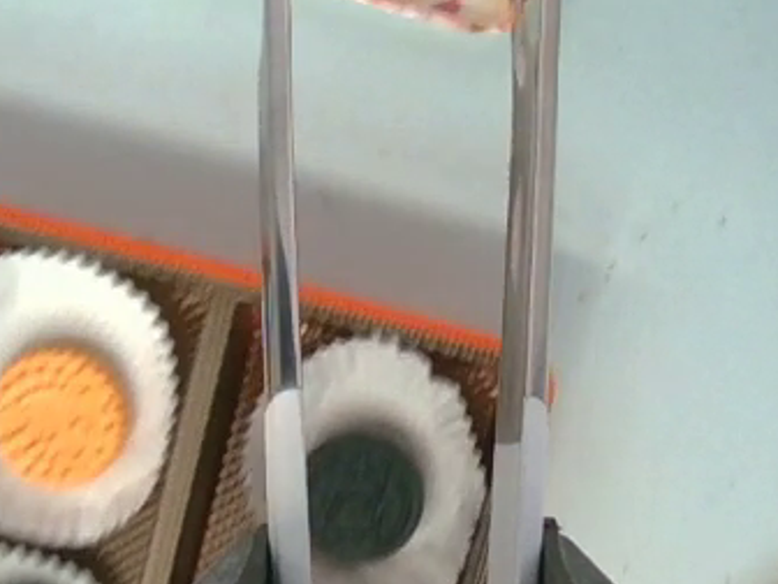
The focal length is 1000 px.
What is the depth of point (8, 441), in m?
0.344
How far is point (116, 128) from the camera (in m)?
0.350
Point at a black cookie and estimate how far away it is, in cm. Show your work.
Pixel: (364, 480)
Endpoints: (367, 434), (367, 561)
Apparent size = 561 - 434 = 127 px
True size ≈ 4.4 cm
Depth = focal length · true size / apparent size = 1000 · 4.4 / 127 = 34.6 cm
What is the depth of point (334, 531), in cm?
34.8
